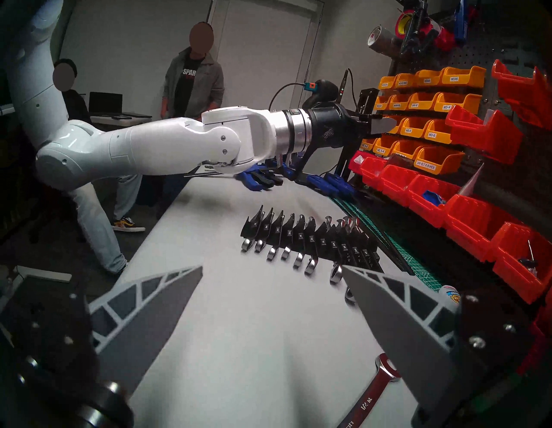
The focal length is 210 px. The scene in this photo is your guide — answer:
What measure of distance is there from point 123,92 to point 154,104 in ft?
1.218

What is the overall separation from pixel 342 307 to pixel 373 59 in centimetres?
141.9

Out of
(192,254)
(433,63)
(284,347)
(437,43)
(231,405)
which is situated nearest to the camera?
(231,405)

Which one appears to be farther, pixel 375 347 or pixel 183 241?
pixel 183 241

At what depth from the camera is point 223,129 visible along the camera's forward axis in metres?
0.292

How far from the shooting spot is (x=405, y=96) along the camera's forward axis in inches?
24.38

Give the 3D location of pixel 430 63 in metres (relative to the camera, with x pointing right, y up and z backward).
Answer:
(0.515, 0.483, -0.553)

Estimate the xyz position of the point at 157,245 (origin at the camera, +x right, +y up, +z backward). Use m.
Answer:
(-0.147, -0.043, -0.259)

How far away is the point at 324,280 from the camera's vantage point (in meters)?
0.279

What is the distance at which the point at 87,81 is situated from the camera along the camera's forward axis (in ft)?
5.833

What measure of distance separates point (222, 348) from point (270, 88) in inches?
94.39

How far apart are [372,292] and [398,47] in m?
0.905

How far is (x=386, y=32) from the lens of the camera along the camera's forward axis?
592 mm

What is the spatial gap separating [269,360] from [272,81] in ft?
7.950

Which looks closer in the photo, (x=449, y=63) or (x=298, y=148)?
(x=298, y=148)

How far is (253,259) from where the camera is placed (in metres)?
0.284

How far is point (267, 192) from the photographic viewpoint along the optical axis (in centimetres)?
55.7

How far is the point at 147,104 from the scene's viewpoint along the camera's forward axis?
2018 millimetres

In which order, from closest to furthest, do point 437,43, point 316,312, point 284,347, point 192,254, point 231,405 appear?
point 231,405
point 284,347
point 316,312
point 192,254
point 437,43

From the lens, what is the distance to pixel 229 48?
1.891 metres

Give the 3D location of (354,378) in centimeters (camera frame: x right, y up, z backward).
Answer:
(7.1, -14.4, -16.0)

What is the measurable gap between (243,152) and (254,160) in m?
0.027

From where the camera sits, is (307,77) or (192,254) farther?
(307,77)
